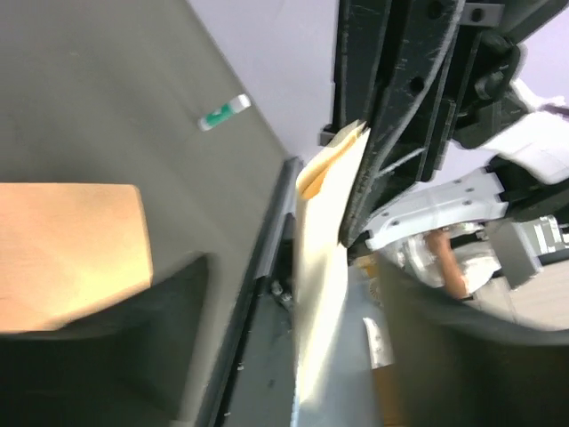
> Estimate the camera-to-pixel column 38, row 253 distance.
10.5 inches
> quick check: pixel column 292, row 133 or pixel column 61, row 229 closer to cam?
pixel column 61, row 229
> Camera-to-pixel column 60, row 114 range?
12.8 inches
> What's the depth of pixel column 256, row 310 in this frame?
18.9 inches
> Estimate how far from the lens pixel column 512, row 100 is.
11.6 inches
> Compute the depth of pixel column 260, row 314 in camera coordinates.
19.0 inches
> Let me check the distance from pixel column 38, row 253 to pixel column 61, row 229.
1.1 inches
